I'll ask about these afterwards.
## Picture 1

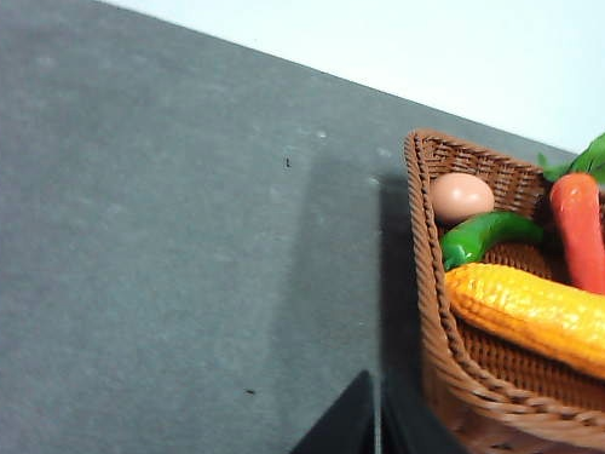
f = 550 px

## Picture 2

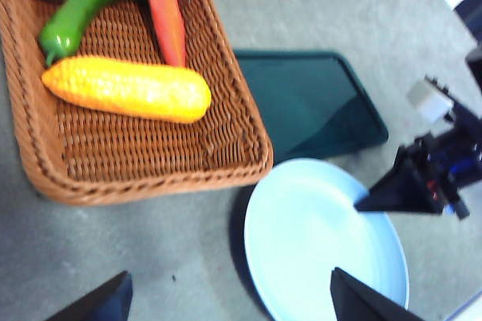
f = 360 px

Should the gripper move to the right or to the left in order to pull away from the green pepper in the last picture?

Right.

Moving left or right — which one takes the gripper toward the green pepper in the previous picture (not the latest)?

Right.

